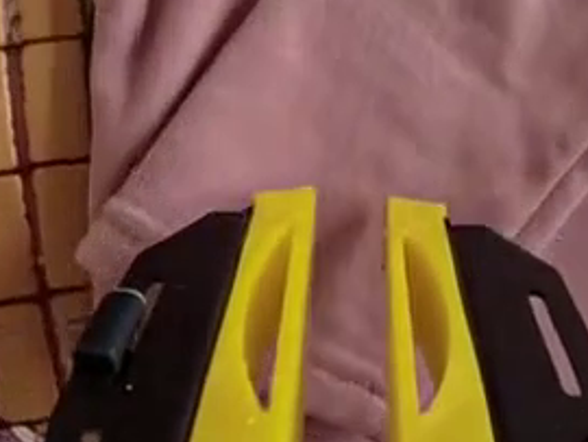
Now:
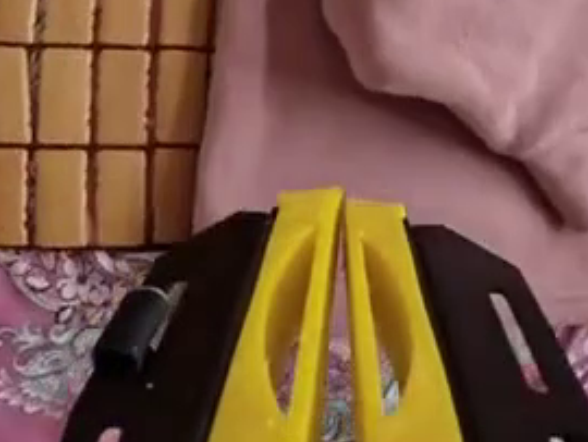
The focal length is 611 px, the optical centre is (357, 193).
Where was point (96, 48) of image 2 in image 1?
out of view
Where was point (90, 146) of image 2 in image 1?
out of view
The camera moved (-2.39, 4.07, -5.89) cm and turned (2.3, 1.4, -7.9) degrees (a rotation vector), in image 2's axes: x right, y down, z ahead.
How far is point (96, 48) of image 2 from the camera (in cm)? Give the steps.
In image 1: out of view, so can't triangulate
Depth by eye ≈ 21.7 cm
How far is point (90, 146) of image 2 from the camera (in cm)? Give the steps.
In image 1: out of view, so can't triangulate
Depth by eye ≈ 21.7 cm
